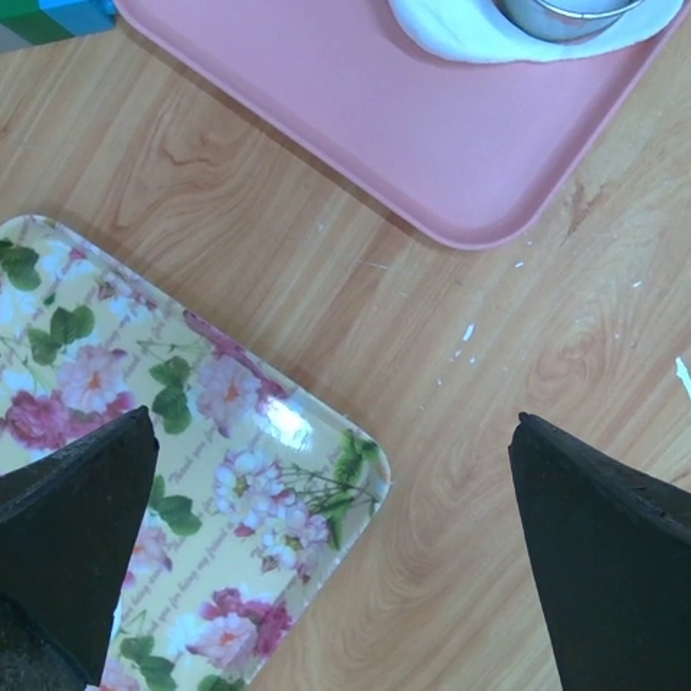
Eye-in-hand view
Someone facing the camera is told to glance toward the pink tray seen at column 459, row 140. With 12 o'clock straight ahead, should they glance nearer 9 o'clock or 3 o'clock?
9 o'clock
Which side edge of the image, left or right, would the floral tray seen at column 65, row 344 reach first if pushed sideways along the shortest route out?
left
